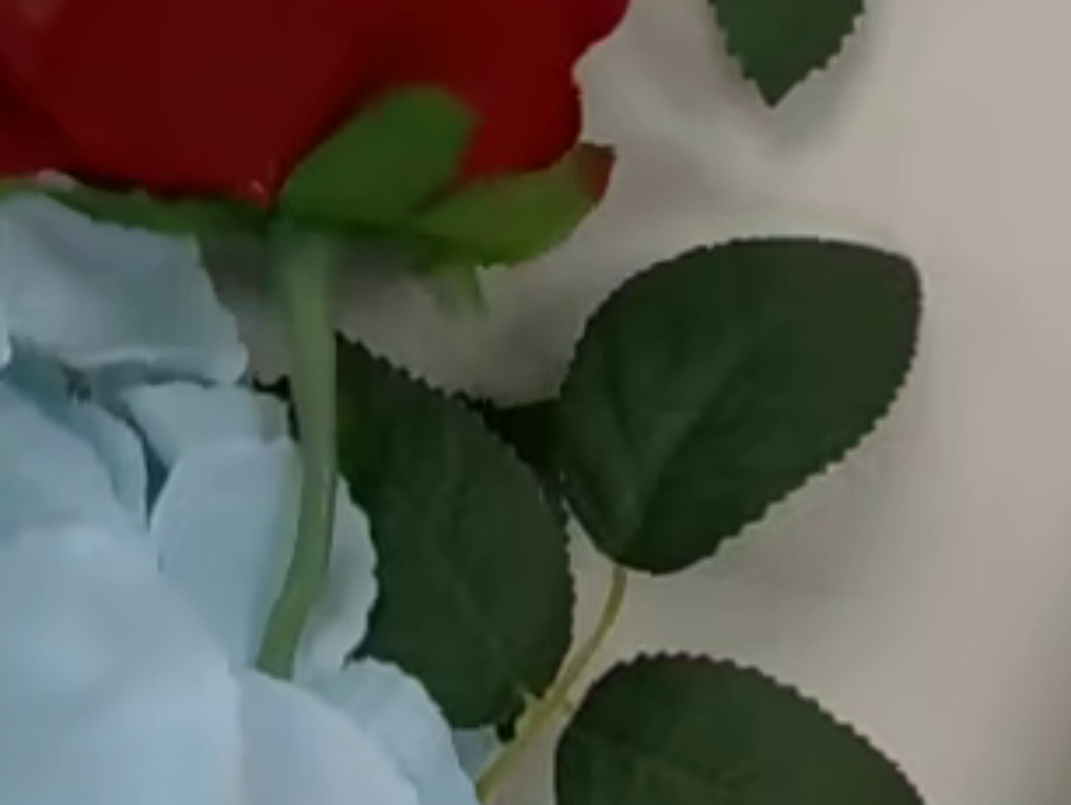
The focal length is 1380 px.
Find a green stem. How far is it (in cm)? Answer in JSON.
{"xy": [299, 267], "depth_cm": 16.6}
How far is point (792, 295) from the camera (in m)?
0.20
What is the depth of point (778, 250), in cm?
20.6
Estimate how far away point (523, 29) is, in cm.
15.1
